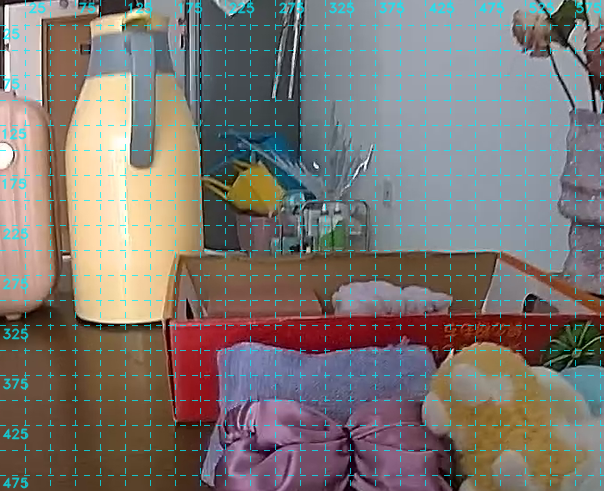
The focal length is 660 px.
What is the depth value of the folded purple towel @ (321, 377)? roughly 0.370 m
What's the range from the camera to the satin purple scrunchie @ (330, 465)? roughly 0.296 m
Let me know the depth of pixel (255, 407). roughly 0.320 m
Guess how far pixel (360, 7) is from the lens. roughly 2.368 m
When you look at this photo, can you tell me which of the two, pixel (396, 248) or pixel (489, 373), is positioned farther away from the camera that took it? pixel (396, 248)
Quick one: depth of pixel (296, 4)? roughly 3.151 m
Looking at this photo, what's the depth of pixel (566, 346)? roughly 0.447 m
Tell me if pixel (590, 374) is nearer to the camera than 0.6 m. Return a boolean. true
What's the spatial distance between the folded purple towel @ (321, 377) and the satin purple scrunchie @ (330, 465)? roughly 0.079 m
